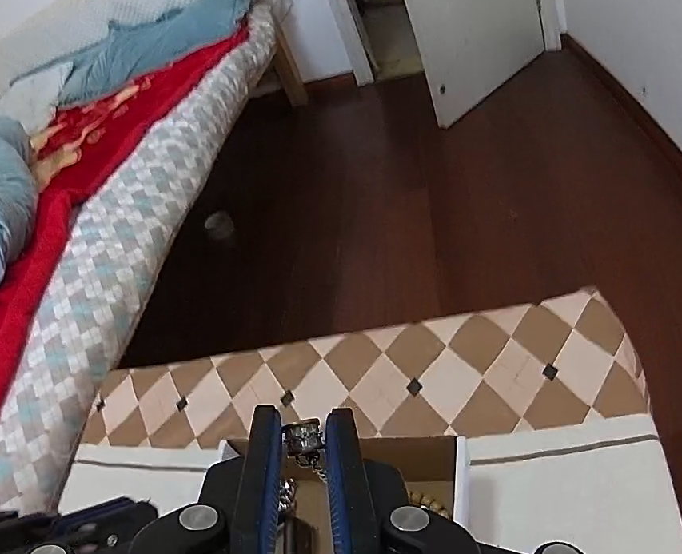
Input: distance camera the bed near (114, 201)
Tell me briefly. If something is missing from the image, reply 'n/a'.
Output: Looks like 845 millimetres.
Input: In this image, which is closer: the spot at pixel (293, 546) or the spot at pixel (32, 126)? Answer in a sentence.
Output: It looks like the spot at pixel (293, 546) is nearer.
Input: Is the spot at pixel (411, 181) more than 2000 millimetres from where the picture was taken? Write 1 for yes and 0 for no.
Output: 0
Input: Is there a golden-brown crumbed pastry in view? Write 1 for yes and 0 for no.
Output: 0
